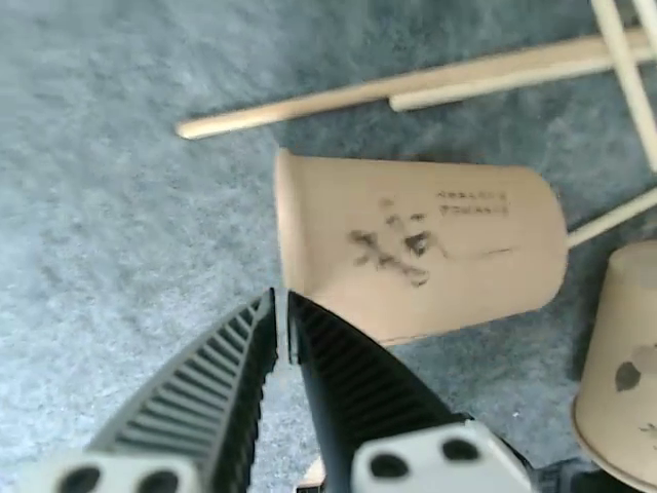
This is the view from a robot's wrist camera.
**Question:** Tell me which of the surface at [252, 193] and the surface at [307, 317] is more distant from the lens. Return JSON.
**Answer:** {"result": "surface at [252, 193]"}

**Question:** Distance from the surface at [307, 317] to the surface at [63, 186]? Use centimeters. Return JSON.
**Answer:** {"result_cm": 12.0}

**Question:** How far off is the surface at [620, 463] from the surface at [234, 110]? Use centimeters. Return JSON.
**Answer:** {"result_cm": 20.1}

